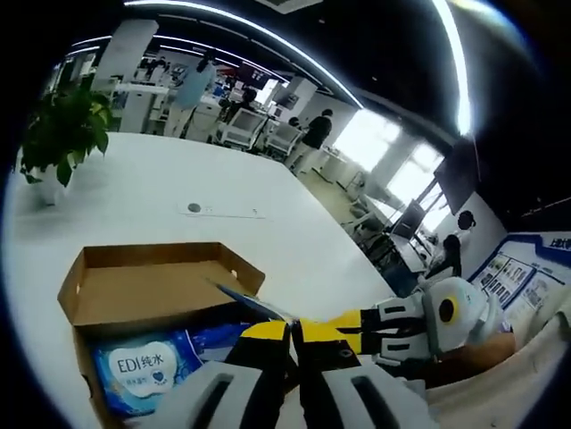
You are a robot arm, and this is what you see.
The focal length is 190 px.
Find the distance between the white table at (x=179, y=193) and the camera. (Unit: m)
Looks like 0.483 metres.

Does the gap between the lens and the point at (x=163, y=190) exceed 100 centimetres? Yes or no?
no

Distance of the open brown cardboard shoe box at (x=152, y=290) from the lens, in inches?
It's 8.4 inches away.

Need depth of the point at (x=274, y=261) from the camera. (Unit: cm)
Depth: 49.9 centimetres.

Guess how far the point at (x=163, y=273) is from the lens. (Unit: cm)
Somewhere near 26.4 centimetres.

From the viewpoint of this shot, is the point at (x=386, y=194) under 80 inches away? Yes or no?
no

